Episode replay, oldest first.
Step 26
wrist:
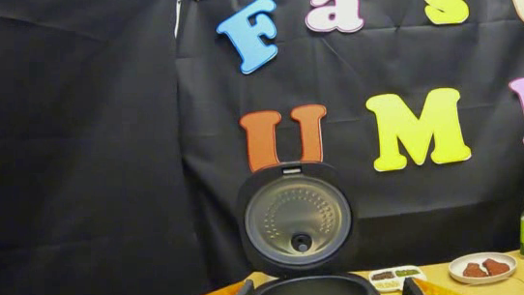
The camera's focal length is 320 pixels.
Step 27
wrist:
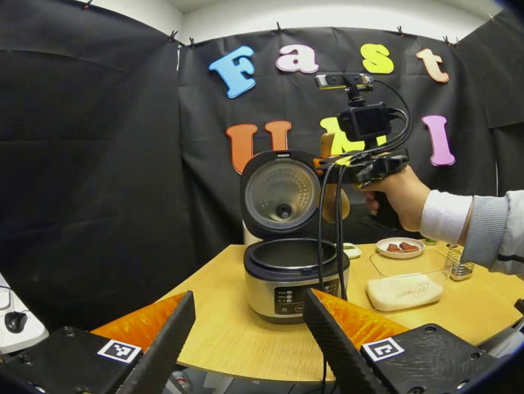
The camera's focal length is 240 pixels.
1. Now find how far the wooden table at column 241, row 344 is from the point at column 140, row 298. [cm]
The distance is about 71.1 cm.
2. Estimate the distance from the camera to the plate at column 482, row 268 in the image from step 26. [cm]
Somewhere near 60.5 cm.
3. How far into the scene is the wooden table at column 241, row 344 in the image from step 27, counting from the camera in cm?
Depth: 34.6 cm.
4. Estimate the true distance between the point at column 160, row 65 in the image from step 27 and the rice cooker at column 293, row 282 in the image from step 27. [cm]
I'd say 124.3 cm.
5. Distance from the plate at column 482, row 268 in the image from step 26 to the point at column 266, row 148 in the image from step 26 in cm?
Roughly 82.6 cm in a straight line.
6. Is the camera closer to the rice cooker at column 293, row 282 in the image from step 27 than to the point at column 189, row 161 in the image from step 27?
Yes.
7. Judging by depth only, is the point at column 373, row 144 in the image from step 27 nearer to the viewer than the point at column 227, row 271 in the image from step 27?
Yes.
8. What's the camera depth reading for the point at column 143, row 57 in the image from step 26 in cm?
The point at column 143, row 57 in the image from step 26 sits about 106.5 cm away.
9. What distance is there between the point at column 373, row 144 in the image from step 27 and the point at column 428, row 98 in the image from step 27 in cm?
107.5 cm
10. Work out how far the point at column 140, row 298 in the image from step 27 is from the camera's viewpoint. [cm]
Estimated at 81.7 cm.
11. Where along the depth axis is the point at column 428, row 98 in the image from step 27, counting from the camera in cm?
Roughly 87.4 cm from the viewpoint.
